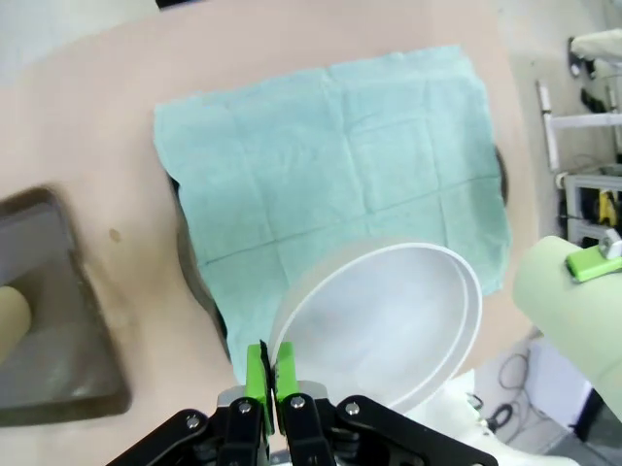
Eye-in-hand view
If I'm looking through this camera, how far away is the green mat at (334, 171) in inches? Answer in JSON.
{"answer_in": 15.3}
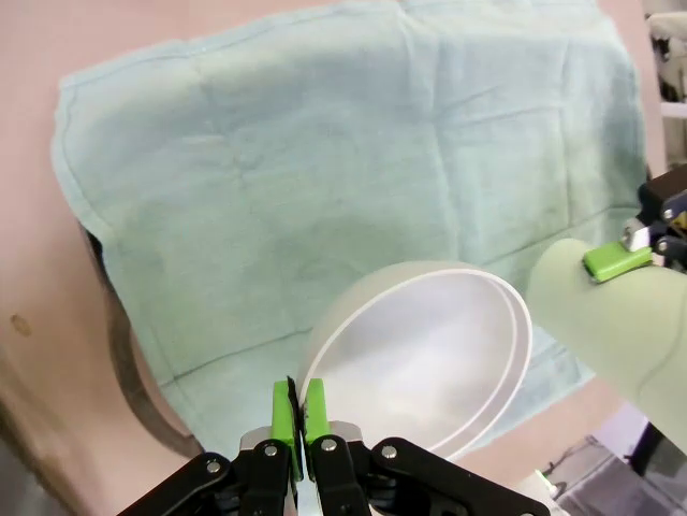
If I'm looking through this camera, how far away is the bowl at (429, 360) in inches? Answer in JSON.
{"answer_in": 7.0}
